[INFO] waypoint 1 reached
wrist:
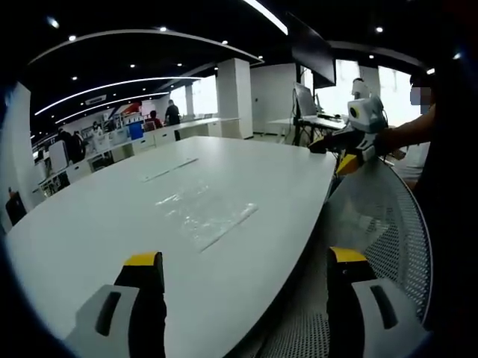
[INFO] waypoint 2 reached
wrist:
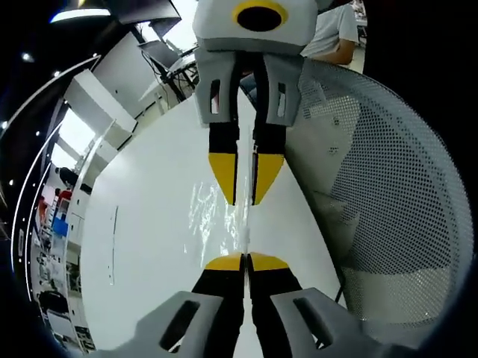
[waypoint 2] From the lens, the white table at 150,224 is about 0.34 metres away.
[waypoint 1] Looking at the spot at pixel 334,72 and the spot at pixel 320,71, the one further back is the spot at pixel 334,72.
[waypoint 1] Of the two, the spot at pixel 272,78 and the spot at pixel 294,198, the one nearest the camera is the spot at pixel 294,198.
